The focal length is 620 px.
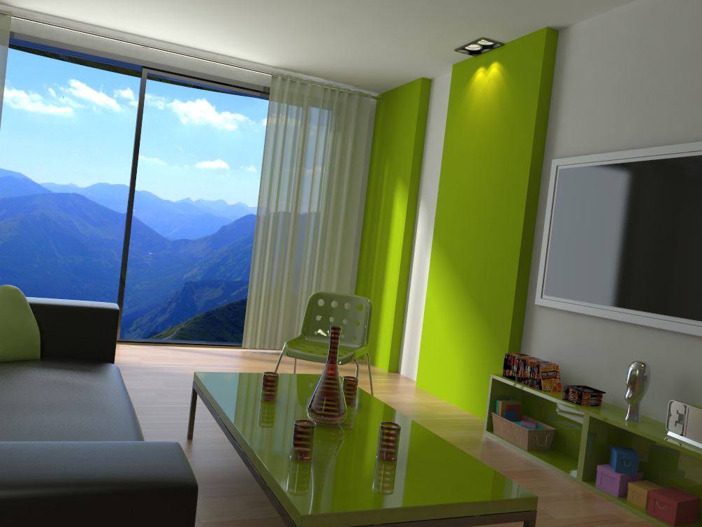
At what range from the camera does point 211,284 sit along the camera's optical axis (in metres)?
11.8

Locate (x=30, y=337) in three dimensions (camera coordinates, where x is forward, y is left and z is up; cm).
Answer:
(291, 150, -35)

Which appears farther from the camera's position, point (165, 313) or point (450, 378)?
point (165, 313)

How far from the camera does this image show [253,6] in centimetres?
424

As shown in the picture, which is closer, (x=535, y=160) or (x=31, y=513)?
(x=31, y=513)

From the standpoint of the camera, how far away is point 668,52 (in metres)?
3.26

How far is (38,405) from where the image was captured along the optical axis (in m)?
2.27

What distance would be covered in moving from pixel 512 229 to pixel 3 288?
2996 millimetres

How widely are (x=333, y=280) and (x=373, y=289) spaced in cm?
42

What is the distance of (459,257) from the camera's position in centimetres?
467

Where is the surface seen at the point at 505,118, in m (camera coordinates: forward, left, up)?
(4.32, -1.08, 1.01)

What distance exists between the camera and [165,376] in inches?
176

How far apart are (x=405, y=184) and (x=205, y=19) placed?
2.15 metres

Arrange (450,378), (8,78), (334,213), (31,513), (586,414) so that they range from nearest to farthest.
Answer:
(31,513) < (586,414) < (450,378) < (334,213) < (8,78)

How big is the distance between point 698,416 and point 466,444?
1308 mm

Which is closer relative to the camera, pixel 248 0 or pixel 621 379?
pixel 621 379

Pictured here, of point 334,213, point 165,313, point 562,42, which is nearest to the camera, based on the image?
point 562,42

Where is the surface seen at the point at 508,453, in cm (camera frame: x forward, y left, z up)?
(356, -90, -109)

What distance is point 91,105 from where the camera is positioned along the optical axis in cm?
1085

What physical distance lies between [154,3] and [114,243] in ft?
24.6

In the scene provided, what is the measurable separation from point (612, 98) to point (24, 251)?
9.92 meters

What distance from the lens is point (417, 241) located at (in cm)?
548

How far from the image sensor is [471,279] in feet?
14.8
